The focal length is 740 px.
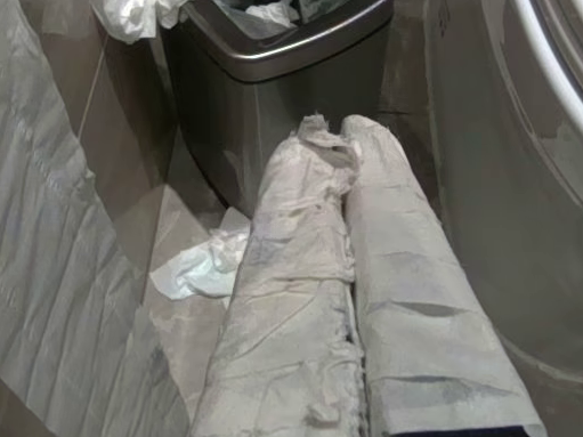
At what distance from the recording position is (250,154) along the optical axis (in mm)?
735

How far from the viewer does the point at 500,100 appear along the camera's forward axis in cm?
50.6

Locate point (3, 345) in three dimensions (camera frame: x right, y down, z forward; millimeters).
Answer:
(-96, 42, 244)

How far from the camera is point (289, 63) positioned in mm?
643

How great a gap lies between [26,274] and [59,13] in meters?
0.308

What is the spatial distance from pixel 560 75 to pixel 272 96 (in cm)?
28.9

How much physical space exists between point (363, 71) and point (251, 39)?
0.117m

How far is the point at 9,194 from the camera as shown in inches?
9.48

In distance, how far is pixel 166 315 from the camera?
77.5 centimetres

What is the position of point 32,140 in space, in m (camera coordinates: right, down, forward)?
(-0.091, -0.027, 0.256)

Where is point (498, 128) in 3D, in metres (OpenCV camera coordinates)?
(0.144, -0.063, 0.522)

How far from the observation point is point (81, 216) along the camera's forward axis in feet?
0.988

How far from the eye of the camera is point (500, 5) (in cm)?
49.0

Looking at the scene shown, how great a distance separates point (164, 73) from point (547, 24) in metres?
0.480

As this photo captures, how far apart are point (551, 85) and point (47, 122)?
29.3 cm

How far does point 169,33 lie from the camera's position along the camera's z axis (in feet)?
2.289

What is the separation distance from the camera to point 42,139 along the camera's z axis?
264mm
